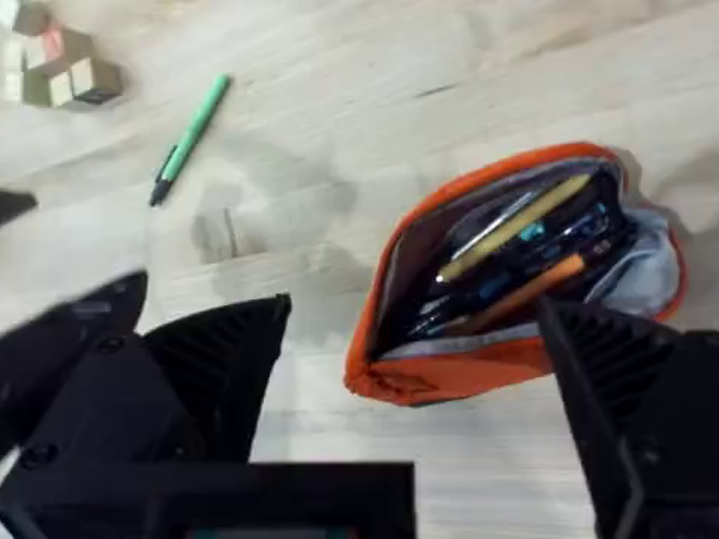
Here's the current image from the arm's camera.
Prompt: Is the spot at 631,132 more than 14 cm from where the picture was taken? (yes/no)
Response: Yes.

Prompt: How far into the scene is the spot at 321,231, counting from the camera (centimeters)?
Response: 44.9

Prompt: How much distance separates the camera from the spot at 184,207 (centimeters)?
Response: 52.4

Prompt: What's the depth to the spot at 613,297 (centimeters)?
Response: 28.5

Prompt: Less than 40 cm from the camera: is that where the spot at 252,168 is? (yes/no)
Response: No.

